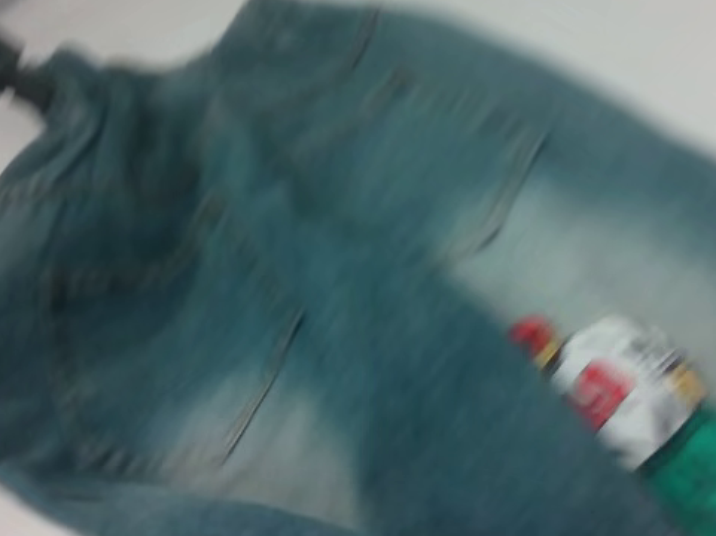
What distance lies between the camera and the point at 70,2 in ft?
2.500

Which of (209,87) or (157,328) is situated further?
(209,87)

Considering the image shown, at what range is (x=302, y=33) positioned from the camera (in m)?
0.569

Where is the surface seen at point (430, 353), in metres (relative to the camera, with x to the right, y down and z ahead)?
(0.029, 0.034, 0.359)

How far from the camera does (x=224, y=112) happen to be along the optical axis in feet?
1.749

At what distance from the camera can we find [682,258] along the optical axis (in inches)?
14.09

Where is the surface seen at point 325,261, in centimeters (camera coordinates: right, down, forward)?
(-1.5, -0.3, 41.3)

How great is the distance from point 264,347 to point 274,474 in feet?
0.215

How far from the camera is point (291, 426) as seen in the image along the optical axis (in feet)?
1.219

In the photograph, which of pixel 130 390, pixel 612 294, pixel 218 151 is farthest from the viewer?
pixel 218 151

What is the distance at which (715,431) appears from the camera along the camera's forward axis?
0.304m

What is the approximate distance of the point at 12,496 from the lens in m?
0.407

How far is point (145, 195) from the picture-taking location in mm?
495

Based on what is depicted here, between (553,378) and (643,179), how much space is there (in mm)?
109

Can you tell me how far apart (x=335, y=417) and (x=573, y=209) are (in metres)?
0.139

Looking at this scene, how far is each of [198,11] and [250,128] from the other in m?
0.192

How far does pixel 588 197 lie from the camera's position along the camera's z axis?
1.304 feet

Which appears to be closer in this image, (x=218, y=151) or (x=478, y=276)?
(x=478, y=276)

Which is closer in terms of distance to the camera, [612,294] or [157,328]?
[612,294]

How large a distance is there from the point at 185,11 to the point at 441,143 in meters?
0.302

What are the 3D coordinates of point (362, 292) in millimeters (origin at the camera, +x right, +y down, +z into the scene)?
(2, 11, 392)

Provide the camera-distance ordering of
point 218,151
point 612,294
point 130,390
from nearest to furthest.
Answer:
point 612,294
point 130,390
point 218,151

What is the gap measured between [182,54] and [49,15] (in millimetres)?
198
